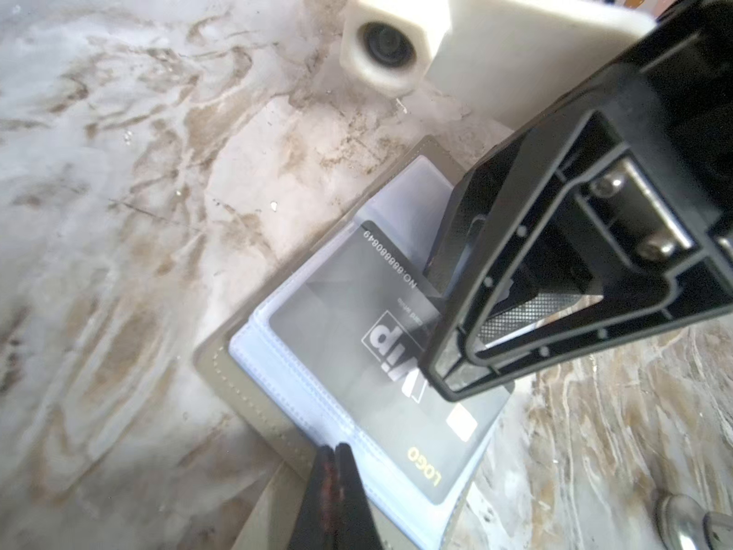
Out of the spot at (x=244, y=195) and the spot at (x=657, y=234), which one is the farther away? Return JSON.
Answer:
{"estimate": "spot at (x=244, y=195)"}
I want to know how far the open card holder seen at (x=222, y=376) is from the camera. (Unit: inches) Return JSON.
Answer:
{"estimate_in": 3.7}
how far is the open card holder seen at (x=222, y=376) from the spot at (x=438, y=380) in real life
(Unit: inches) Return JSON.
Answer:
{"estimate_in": 2.6}
